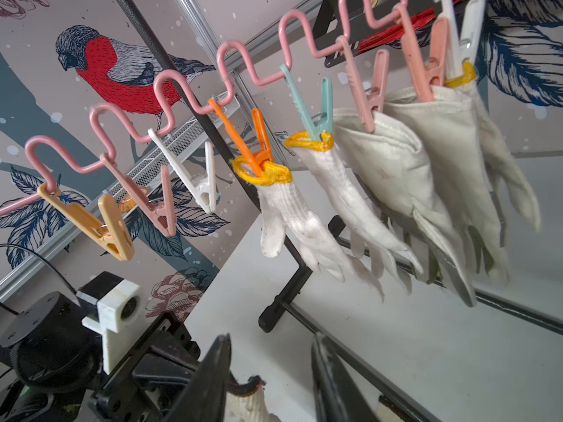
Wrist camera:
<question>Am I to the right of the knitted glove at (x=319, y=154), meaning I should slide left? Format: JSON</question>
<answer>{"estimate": false}</answer>
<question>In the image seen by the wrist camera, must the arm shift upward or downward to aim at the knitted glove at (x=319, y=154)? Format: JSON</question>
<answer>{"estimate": "up"}</answer>
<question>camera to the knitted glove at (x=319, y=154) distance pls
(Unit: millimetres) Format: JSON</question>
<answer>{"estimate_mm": 220}</answer>
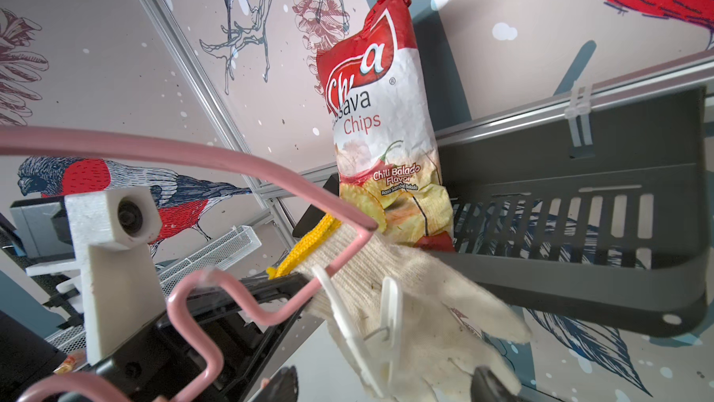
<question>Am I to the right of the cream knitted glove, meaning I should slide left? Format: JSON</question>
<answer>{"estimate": false}</answer>
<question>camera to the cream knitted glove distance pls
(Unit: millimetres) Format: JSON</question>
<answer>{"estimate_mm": 198}</answer>
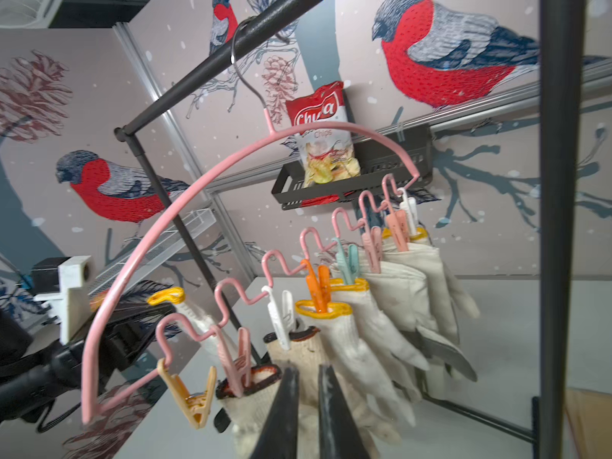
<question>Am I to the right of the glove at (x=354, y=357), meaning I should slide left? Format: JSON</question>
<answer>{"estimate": false}</answer>
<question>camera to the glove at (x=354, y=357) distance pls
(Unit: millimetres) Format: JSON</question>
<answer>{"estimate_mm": 289}</answer>
